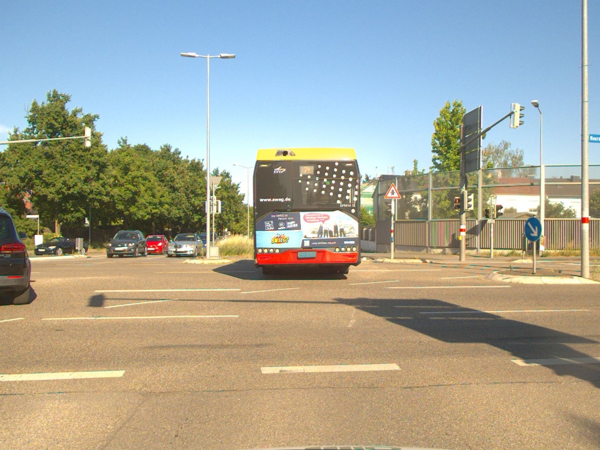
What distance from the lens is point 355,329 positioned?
28.0ft

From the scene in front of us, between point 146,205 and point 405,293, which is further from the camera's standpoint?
point 146,205

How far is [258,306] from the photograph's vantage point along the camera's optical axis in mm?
10560

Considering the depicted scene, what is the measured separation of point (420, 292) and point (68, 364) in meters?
7.65

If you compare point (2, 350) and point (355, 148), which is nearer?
point (2, 350)

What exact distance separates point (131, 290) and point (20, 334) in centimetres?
453

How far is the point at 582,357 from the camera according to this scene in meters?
6.77

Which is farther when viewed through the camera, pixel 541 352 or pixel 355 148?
pixel 355 148

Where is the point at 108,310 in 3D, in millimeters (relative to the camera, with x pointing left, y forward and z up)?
(3210, 10317, -1372)

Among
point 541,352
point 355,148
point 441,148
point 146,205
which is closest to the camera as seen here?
point 541,352

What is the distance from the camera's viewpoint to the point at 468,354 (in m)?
6.97

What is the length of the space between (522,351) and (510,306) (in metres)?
3.56

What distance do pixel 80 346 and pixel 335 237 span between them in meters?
7.29

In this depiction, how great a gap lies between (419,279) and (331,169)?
343 centimetres

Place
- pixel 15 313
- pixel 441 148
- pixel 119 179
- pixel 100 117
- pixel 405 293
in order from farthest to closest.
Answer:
1. pixel 119 179
2. pixel 100 117
3. pixel 441 148
4. pixel 405 293
5. pixel 15 313

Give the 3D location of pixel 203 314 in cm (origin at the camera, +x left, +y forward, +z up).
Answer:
(155, 978, -137)

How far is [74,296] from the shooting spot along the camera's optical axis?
12.0 m

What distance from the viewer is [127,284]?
14.1 m

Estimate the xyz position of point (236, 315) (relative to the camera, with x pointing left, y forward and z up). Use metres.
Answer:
(1.01, 9.70, -1.37)

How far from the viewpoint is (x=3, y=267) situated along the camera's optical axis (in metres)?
9.63

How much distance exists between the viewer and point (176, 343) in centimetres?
766

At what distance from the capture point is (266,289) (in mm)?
12950

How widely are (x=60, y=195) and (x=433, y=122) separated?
106 ft
